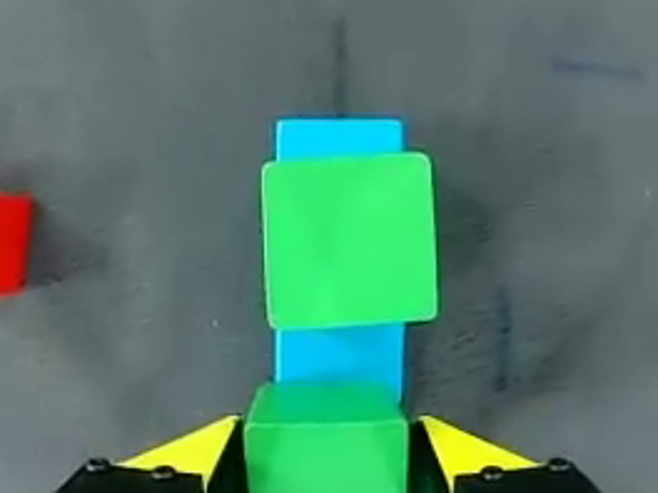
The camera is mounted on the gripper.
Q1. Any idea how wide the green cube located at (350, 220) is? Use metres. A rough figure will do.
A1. 0.03 m

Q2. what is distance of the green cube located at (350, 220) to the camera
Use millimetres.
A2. 90 mm

